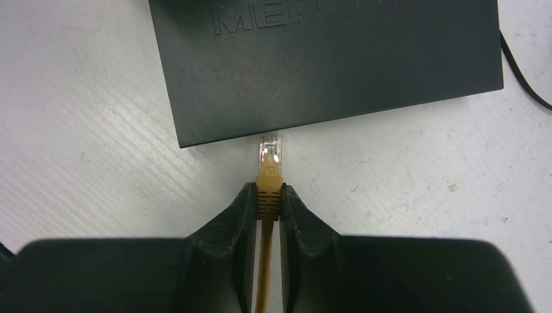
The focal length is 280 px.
The depth of the switch seen at [325, 66] is 126 millimetres.
The depth of the surface at [443, 152] is 164 millimetres.
The depth of the counter seen at [98, 163] is 140 millimetres.
The depth of the surface at [256, 32] is 121 millimetres.
